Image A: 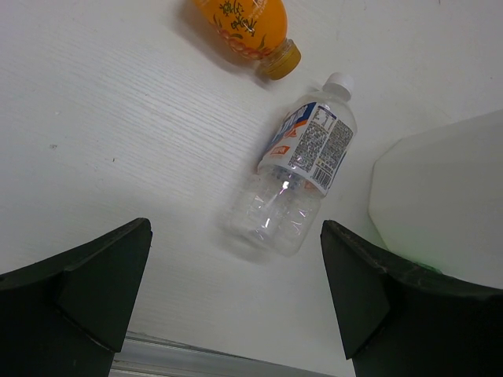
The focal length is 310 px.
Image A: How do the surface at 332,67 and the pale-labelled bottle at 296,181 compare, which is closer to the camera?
The pale-labelled bottle at 296,181

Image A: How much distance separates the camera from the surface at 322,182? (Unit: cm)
28.3cm

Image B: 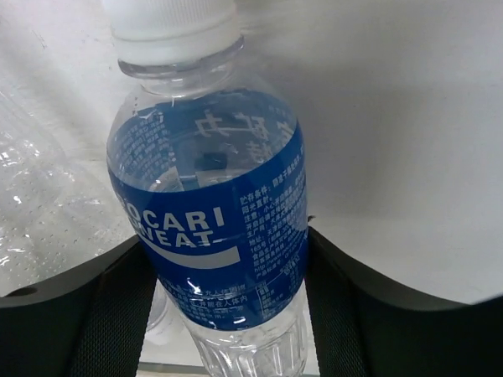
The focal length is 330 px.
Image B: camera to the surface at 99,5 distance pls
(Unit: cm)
10.7cm

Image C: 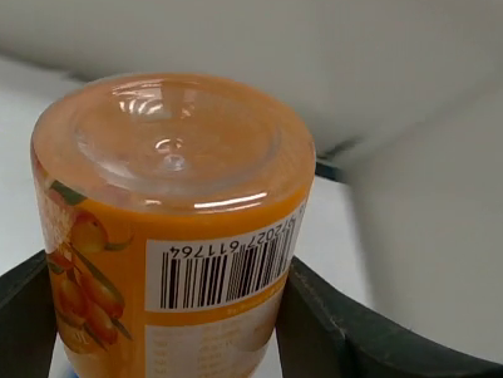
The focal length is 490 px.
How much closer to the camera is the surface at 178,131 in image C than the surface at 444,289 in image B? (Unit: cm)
9.6cm

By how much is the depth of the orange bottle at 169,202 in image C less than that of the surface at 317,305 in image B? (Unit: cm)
3.2cm

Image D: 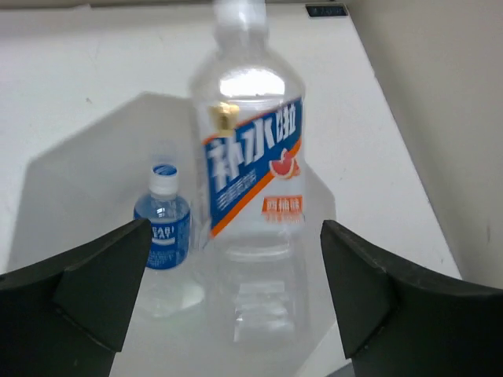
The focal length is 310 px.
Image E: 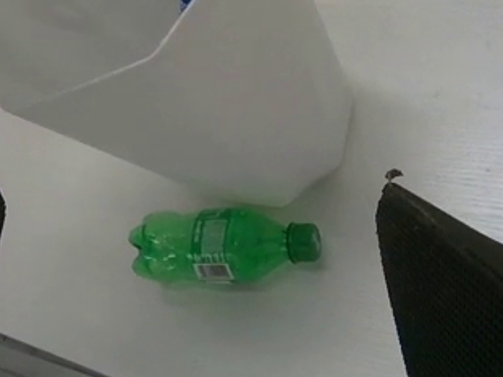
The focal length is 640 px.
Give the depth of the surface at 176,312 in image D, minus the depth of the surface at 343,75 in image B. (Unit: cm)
33.1cm

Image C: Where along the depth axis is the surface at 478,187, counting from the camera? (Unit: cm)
82.9cm

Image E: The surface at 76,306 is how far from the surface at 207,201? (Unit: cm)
16.5cm

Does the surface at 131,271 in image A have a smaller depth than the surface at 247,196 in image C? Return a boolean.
False

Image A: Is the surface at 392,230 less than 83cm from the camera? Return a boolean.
True

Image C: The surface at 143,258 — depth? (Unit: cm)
8.6cm

